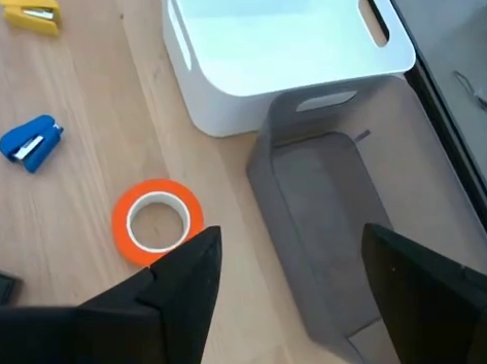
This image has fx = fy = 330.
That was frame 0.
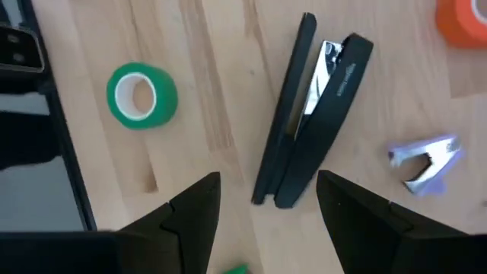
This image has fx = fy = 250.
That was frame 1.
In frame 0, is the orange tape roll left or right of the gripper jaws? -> left
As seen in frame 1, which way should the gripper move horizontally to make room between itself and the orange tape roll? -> left
